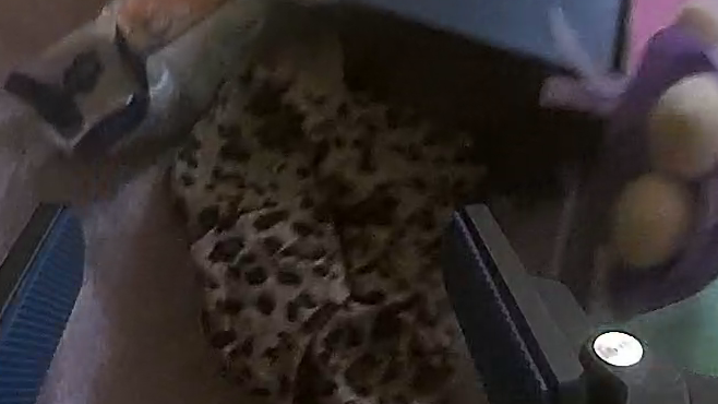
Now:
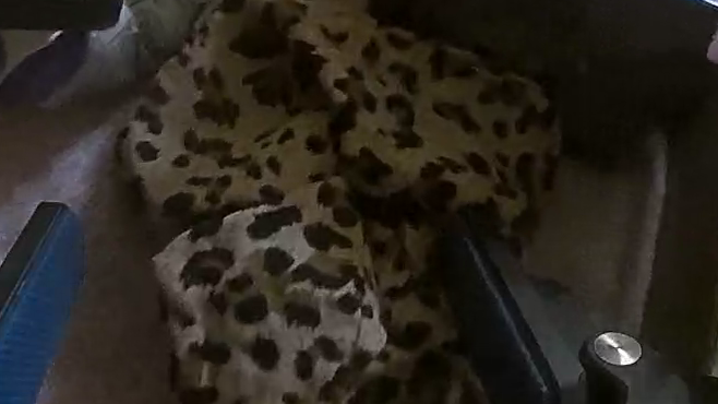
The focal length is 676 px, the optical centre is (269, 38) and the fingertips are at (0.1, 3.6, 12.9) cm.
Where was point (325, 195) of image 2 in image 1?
[306, 203]
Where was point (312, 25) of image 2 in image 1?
[299, 91]
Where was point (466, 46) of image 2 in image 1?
[413, 105]
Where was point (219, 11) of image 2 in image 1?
[236, 84]
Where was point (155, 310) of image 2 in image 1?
[193, 282]
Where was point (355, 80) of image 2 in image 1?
[328, 128]
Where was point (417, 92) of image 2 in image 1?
[375, 136]
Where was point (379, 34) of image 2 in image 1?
[348, 97]
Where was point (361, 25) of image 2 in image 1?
[337, 91]
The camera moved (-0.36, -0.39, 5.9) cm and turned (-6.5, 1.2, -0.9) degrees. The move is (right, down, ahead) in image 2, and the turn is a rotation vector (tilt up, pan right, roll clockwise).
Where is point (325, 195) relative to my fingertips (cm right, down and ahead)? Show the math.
Match in image 1: (306, 203)
Lens distortion: small
Without the rotation = (306, 203) rotated by (6.5, -1.2, 0.9) degrees = (289, 124)
Disparity in y = 124 - 195 = -71 px
Pixels from centre = 124 - 38 = 86 px
Depth = (focal length * move down - pixels from centre * move ahead) / disparity = (676 * (-0.39) - 86 * 5.9) / (-71) = (-263.64 - 507.4) / (-71) = -771.04 / (-71) = 10.9 cm
Right of the camera = (x - centre x) * depth / focal length = (325 - 269) * 10.9 / 676 = 0.9 cm
Down from the camera = (y - centre y) * depth / focal length = (195 - 38) * 10.9 / 676 = 2.5 cm
From the fingertips = (right, down, depth) - fingertips = (0.9, 2.5, 10.9) - (0.1, 3.6, 12.9) = (0.8, -1.1, -2.0) cm
Would closing now pinch that exact spot? maybe
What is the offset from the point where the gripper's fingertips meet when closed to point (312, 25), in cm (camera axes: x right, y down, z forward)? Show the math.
Match in image 1: (299, 91)
Lens distortion: small
Without the rotation = (299, 91) rotated by (6.5, -1.2, 0.9) degrees = (285, 15)
Disparity in x = 285 - 312 = -27 px
Pixels from centre = 285 - 269 = 16 px
Depth = (focal length * move right - pixels from centre * move ahead) / disparity = (676 * (-0.36) - 16 * 5.9) / (-27) = (-243.36 - 94.4) / (-27) = -337.76 / (-27) = 12.5 cm
Right of the camera = (x - centre x) * depth / focal length = (312 - 269) * 12.5 / 676 = 0.8 cm
Down from the camera = (y - centre y) * depth / focal length = (25 - 38) * 12.5 / 676 = -0.2 cm
From the fingertips = (right, down, depth) - fingertips = (0.8, -0.2, 12.5) - (0.1, 3.6, 12.9) = (0.7, -3.8, -0.4) cm
Would closing now pinch that exact spot? no
